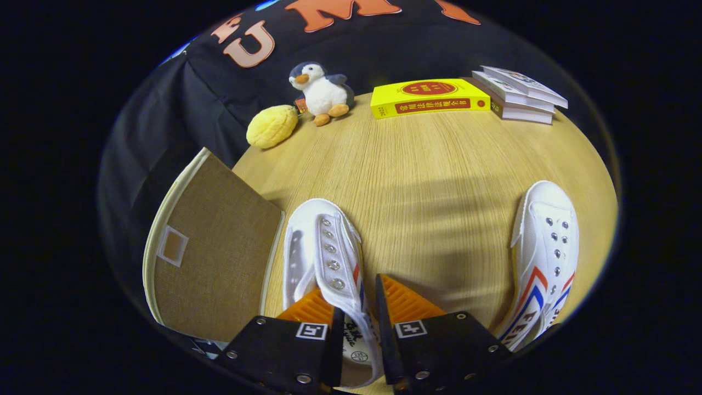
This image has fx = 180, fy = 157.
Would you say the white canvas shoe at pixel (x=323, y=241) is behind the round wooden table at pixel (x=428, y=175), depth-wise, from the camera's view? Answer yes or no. no
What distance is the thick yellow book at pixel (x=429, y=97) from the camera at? 27.8 cm
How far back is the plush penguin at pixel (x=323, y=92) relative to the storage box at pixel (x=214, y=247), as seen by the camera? 21.9 cm
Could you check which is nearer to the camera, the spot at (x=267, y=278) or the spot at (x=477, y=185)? the spot at (x=477, y=185)
